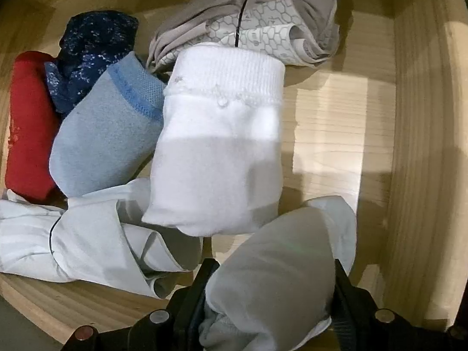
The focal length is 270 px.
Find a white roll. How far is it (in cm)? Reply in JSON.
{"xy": [220, 151], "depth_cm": 11.0}
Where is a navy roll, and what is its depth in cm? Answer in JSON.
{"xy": [93, 47], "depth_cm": 13.4}
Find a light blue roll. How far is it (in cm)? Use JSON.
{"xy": [105, 133], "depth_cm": 11.5}
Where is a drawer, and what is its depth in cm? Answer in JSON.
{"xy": [430, 121], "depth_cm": 9.8}
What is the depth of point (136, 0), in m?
0.160
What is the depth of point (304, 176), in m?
0.147
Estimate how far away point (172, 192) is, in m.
0.110
